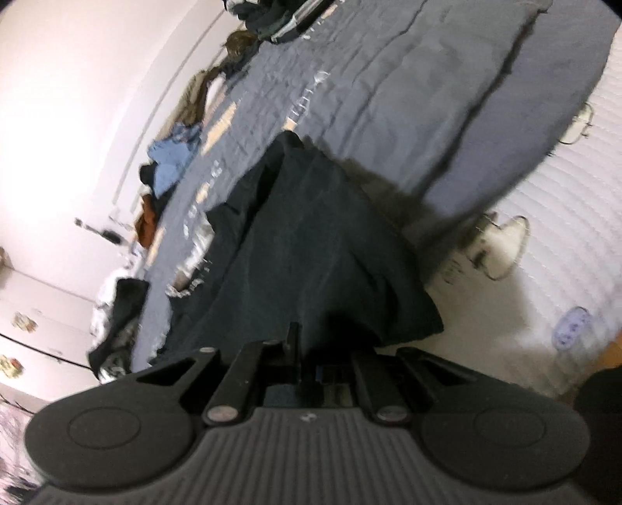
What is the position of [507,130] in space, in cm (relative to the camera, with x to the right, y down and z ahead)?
(13.3, -8.7, 14.5)

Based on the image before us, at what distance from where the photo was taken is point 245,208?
1.041 feet

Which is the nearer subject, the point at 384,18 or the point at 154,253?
the point at 384,18

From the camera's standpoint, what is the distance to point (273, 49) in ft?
2.62

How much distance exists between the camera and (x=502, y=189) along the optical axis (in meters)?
0.15

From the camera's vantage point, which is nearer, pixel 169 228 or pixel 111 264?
pixel 169 228

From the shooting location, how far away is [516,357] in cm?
11.9

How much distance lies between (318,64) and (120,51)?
5.730ft

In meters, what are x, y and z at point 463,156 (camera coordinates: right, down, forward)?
(0.107, -0.071, 0.167)

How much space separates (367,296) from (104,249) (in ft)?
8.33

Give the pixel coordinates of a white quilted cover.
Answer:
[564,216]

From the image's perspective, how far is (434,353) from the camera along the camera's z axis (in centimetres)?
16.1

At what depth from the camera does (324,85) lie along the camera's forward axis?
13.47 inches

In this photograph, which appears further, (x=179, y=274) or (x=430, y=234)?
(x=179, y=274)

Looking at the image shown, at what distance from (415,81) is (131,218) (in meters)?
2.23

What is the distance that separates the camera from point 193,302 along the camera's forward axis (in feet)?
1.35

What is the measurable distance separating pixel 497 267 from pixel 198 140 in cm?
127.3

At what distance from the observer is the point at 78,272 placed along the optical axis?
79.02 inches
